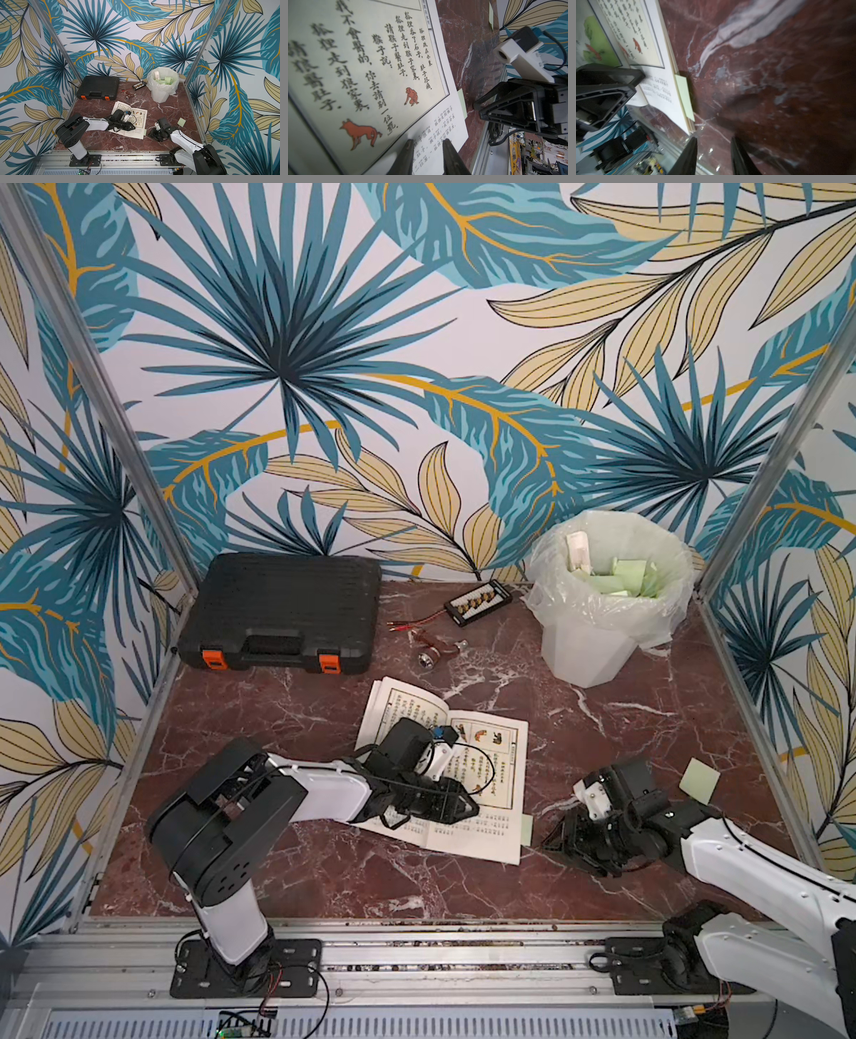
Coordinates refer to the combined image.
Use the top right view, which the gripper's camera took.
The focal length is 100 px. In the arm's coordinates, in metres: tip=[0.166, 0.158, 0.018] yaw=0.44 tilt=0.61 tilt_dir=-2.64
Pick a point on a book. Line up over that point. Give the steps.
Book: at (667, 106)
Going straight down, the gripper lands at: (721, 132)
Gap right in the image ≈ -0.104 m
Gap up in the image ≈ -0.016 m (measured parallel to the ground, though from here the point appears above the landing spot)
Image right, in the arm's axes = (cos(yaw), sin(yaw)) = (cos(0.44), sin(0.44)) = (0.905, 0.426)
Image up, in the arm's axes = (-sin(yaw), cos(yaw)) = (-0.426, 0.905)
Move = gap right × image right + gap up × image up = -0.104 × (0.905, 0.426) + (-0.016) × (-0.426, 0.905) = (-0.087, -0.059) m
Goal = tip + move = (0.166, 0.158) + (-0.087, -0.059) = (0.079, 0.099) m
Distance to move = √((-0.087)² + (-0.059)²) = 0.105 m
Lined up to begin with (within 0.02 m)? 0.105 ≥ 0.02, so no
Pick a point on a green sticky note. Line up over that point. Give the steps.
Green sticky note: at (685, 96)
Going straight down, the gripper lands at: (721, 132)
Gap right in the image ≈ -0.050 m
Gap up in the image ≈ 0.023 m
Image right, in the arm's axes = (cos(yaw), sin(yaw)) = (cos(0.44), sin(0.44)) = (0.905, 0.426)
Image up, in the arm's axes = (-sin(yaw), cos(yaw)) = (-0.426, 0.905)
Move = gap right × image right + gap up × image up = -0.050 × (0.905, 0.426) + 0.023 × (-0.426, 0.905) = (-0.055, 0.000) m
Goal = tip + move = (0.166, 0.158) + (-0.055, 0.000) = (0.111, 0.158) m
Distance to move = √((-0.055)² + 0.000²) = 0.055 m
Lined up to begin with (within 0.02 m)? 0.055 ≥ 0.02, so no
